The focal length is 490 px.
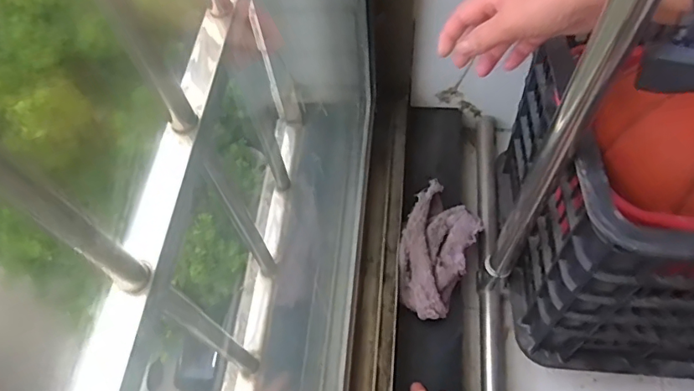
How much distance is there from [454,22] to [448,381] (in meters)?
0.385

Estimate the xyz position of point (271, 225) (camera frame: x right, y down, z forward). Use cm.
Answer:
(-10.1, 4.0, 65.9)

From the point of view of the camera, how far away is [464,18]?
1.360 ft

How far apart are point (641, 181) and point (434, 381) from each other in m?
0.297

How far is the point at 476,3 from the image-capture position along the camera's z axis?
401 millimetres

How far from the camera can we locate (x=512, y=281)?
1.940 feet

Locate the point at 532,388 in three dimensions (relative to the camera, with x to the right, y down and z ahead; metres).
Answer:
(0.215, 0.222, 0.571)

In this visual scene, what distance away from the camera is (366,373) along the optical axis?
531 millimetres

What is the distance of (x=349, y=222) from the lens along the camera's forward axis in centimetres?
61.8

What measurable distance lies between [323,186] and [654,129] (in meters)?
0.381

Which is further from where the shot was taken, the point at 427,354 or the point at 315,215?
the point at 315,215

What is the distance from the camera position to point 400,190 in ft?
2.053

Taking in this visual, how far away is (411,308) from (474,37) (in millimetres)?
307

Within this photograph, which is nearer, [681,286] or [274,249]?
[681,286]

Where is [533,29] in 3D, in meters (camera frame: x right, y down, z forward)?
(0.138, -0.122, 0.364)

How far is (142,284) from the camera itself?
303mm

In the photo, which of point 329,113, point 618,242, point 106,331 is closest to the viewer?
point 106,331

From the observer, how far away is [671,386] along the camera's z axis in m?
0.563

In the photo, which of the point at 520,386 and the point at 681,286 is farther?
the point at 520,386

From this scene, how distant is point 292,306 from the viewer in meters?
0.587

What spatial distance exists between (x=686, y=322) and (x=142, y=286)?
1.483 ft

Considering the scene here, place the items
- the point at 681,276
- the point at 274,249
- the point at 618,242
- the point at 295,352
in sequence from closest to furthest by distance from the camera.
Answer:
the point at 618,242, the point at 681,276, the point at 295,352, the point at 274,249

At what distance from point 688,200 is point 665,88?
166mm
